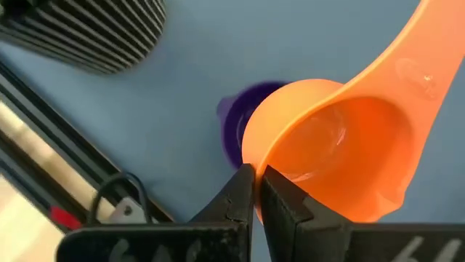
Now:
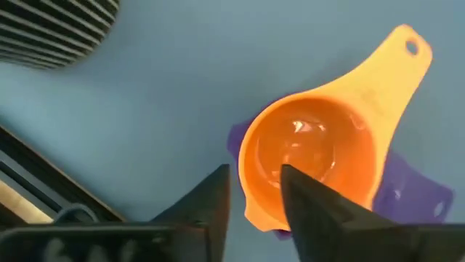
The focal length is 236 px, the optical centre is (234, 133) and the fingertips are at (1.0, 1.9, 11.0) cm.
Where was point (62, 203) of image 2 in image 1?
[103, 176]
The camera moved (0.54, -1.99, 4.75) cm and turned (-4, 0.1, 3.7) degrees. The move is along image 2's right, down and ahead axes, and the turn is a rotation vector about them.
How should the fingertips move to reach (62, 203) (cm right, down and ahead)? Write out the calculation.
In image 1: (103, 176)
Lens distortion: small
Corrected for the turn = (103, 176) rotated by (4, -0.1, -3.7) degrees = (106, 167)
Parallax in x = 106 − 62 = 44 px
Pixels from centre = 106 − 234 = -128 px
Depth = (focal length × move right − pixels from centre × move ahead) ÷ parallax = (236 × 0.54 − (-128) × 4.75) ÷ 44 = (127.44 − (-608)) ÷ 44 = 735.44 ÷ 44 = 16.7 cm
Right of the camera ≈ -12.4 cm
Down from the camera ≈ 5.0 cm
Offset = (right, down, depth) − fingertips = (-12.4, 5.0, 16.7) − (1.0, 1.9, 11.0) = (-13.4, 3.1, 5.7) cm
Between the fingers? no
